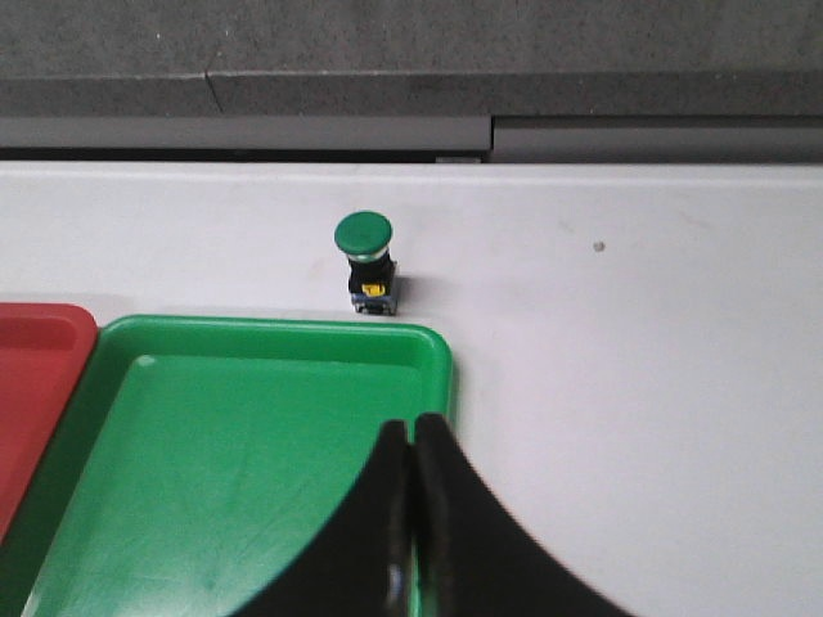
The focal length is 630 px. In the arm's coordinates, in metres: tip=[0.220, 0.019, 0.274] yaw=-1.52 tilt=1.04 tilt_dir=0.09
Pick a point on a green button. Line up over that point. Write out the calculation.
Green button: at (363, 262)
Spot straight below the gripper: below the image
Offset right in the image ≈ -0.049 m
Offset up in the image ≈ 0.232 m
Image right, in the arm's axes = (cos(yaw), sin(yaw)) = (cos(-1.52), sin(-1.52)) = (0.051, -0.999)
Image up, in the arm's axes = (-sin(yaw), cos(yaw)) = (0.999, 0.051)
Move = offset right · image right + offset up · image up = -0.049 · (0.051, -0.999) + 0.232 · (0.999, 0.051) = (0.229, 0.061) m
New position = tip + move = (0.220, 0.019) + (0.229, 0.061) = (0.449, 0.080) m
Distance to move = √(0.229² + 0.061²) = 0.237 m
Lined up before the move (within 0.02 m)? 0.237 ≥ 0.02, so no
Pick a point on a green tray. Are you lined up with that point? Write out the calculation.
Green tray: at (256, 436)
Spot straight below the gripper: below the image
Offset right in the image ≈ -0.127 m
Offset up in the image ≈ 0.142 m
Image right, in the arm's axes = (cos(yaw), sin(yaw)) = (cos(-1.52), sin(-1.52)) = (0.051, -0.999)
Image up, in the arm's axes = (-sin(yaw), cos(yaw)) = (0.999, 0.051)
Move = offset right · image right + offset up · image up = -0.127 · (0.051, -0.999) + 0.142 · (0.999, 0.051) = (0.135, 0.134) m
New position = tip + move = (0.220, 0.019) + (0.135, 0.134) = (0.355, 0.153) m
Distance to move = √(0.135² + 0.134²) = 0.190 m
Lined up (within 0.02 m)? 0.190 ≥ 0.02, so no
